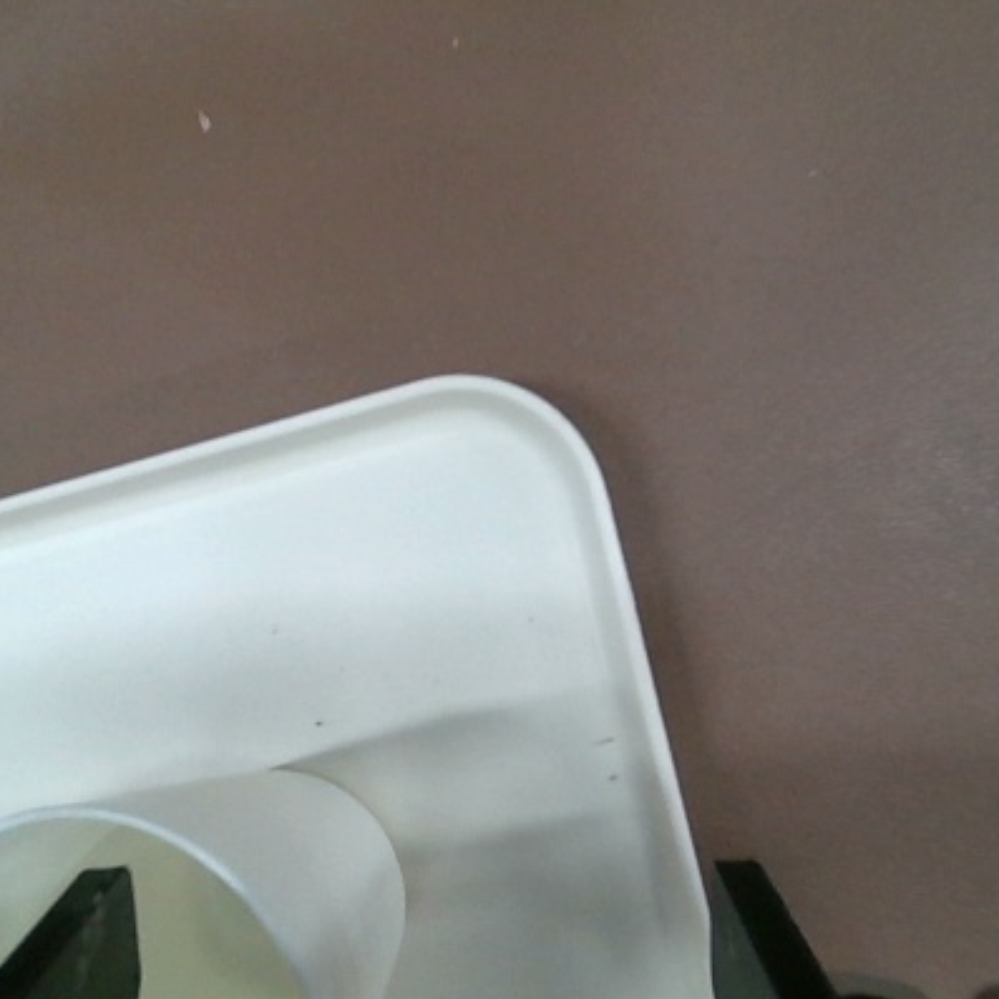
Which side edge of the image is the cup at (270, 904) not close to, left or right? right
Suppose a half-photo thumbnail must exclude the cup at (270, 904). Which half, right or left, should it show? right
